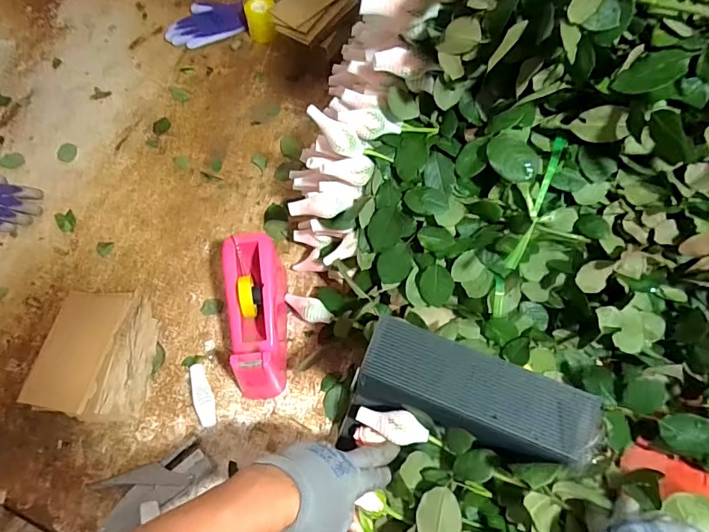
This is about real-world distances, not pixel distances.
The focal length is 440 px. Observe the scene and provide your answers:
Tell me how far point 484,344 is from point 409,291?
119mm

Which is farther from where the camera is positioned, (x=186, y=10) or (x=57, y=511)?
(x=186, y=10)

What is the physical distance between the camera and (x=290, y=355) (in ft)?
2.025

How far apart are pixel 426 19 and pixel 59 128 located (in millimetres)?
705

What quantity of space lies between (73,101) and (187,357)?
0.583 m

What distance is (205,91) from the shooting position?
0.845m

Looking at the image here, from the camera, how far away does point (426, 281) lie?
603 millimetres

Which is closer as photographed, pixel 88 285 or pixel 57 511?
pixel 57 511

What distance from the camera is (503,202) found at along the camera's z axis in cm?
56.6

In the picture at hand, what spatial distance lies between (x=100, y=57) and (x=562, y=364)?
3.288 feet

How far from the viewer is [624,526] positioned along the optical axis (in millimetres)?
414

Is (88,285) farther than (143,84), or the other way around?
(143,84)

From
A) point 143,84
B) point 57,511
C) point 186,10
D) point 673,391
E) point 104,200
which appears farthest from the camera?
point 186,10

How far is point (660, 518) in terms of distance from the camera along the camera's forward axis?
0.420 meters

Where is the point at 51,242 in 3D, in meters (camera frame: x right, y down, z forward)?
(-0.488, -0.038, 0.677)

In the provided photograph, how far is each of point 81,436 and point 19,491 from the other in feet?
0.287

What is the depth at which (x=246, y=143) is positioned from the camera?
2.569ft

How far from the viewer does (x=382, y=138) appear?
56.1 cm

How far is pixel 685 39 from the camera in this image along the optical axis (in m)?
0.442

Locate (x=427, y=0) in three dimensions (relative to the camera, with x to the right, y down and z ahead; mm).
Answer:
(72, -266, 453)

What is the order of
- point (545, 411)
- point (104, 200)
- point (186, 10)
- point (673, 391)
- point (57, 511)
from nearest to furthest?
point (545, 411), point (57, 511), point (673, 391), point (104, 200), point (186, 10)

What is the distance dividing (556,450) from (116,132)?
0.834m

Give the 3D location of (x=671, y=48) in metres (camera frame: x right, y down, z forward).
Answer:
(0.296, -0.204, 0.445)
